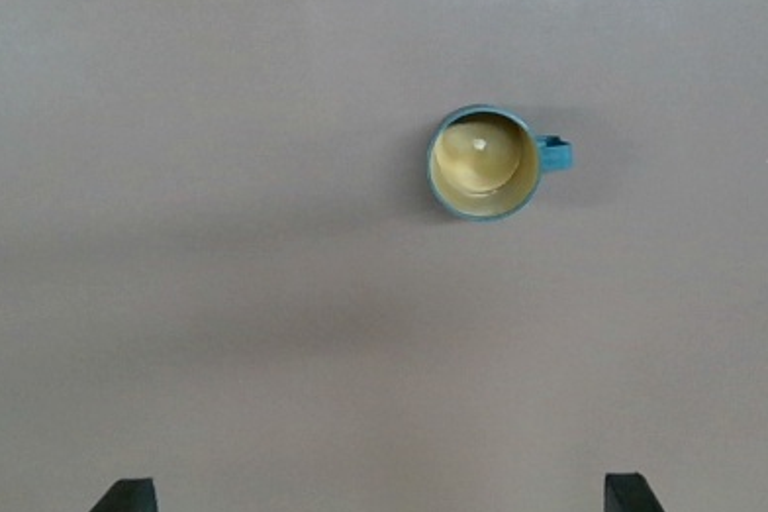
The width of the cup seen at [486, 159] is 9.3 cm.
